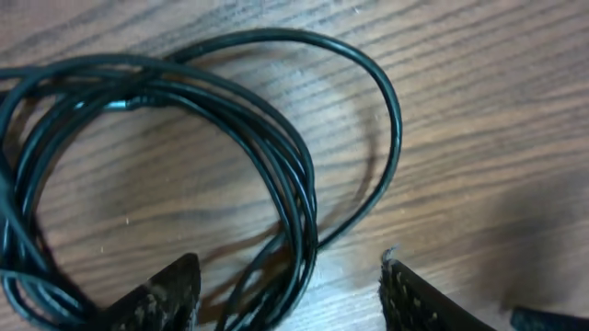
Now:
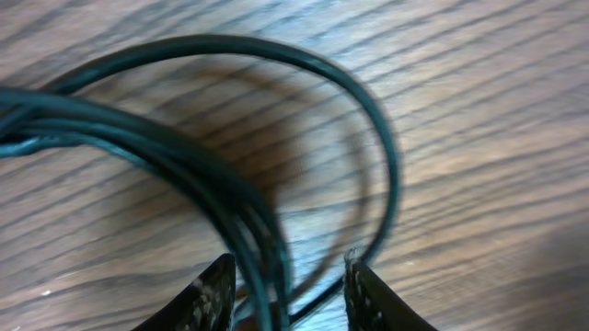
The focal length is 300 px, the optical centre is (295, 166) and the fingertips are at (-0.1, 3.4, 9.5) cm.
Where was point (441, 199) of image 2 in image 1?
[427, 162]
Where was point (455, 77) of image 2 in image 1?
[439, 71]
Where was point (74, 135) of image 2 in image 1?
[171, 95]
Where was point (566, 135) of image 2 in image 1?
[517, 117]
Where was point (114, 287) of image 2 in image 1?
[179, 219]
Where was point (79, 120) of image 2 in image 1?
[180, 83]
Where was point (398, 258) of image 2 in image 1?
[394, 207]
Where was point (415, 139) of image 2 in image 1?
[410, 115]
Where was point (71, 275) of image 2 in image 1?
[147, 208]
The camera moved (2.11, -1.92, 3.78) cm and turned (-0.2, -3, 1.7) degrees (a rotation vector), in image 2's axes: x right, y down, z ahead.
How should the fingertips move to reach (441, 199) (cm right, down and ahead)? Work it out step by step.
In image 1: (427, 162)
Lens distortion: small
Without the rotation = (427, 162) rotated by (0.2, 3, -1.7) degrees = (446, 157)
Parallax in y = 157 - 199 = -42 px
Pixels from centre = 157 - 166 = -9 px
Depth = (focal length * move down - pixels from centre * move ahead) / parallax = (300 * (-1.92) - (-9) * 3.78) / (-42) = (-576 - (-34.02)) / (-42) = -541.98 / (-42) = 12.9 cm
Right of the camera = (x - centre x) * depth / focal length = (441 - 295) * 12.9 / 300 = 6.3 cm
Down from the camera = (y - centre y) * depth / focal length = (199 - 166) * 12.9 / 300 = 1.4 cm
From the fingertips = (right, down, depth) - fingertips = (6.3, 1.4, 12.9) - (-0.1, 3.4, 9.5) = (6.4, -2.0, 3.4) cm
Between the fingers? no
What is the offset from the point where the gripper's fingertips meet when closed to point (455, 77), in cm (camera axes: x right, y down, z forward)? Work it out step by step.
In image 1: (439, 71)
Lens distortion: small, but the parallax is too slight for a reliable depth
Estimated depth ≈ 11.3 cm
Right of the camera = (x - centre x) * depth / focal length = (455 - 295) * 11.3 / 300 = 6.0 cm
Down from the camera = (y - centre y) * depth / focal length = (77 - 166) * 11.3 / 300 = -3.4 cm
From the fingertips = (right, down, depth) - fingertips = (6.0, -3.4, 11.3) - (-0.1, 3.4, 9.5) = (6.1, -6.8, 1.8) cm
Between the fingers? no
